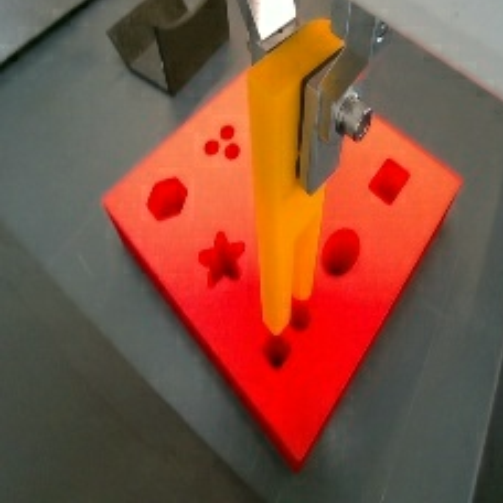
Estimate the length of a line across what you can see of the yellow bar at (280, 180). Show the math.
Actual span ≈ 13.5 cm
Opposite edges: (264, 322), (297, 35)
Apparent span = √((297 − 264)² + (322 − 35)²) = 289 px
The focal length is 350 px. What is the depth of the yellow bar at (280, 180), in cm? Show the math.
Depth = focal length × actual span / apparent span = 350 × 13.5 / 289 = 16.3 cm
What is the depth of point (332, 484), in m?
0.25
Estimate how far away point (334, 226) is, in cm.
28.6
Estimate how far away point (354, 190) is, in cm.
30.3
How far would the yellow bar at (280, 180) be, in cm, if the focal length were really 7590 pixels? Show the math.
Depth = focal length × actual span / apparent span = 7590 × 13.5 / 289 = 354.6 cm
